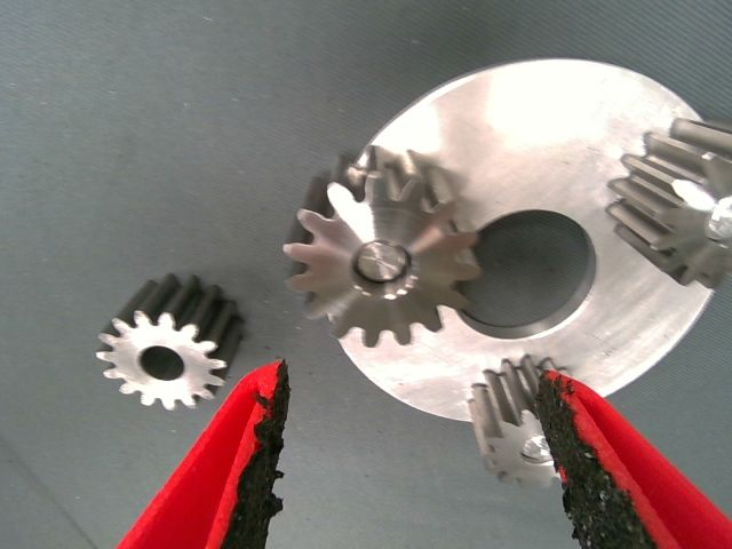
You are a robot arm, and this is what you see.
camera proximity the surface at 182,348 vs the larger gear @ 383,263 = the larger gear @ 383,263
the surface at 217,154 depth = 140 mm
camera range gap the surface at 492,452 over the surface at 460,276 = 41 mm
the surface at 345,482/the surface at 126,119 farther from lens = the surface at 345,482
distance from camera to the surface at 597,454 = 73 mm
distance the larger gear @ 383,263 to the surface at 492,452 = 89 mm
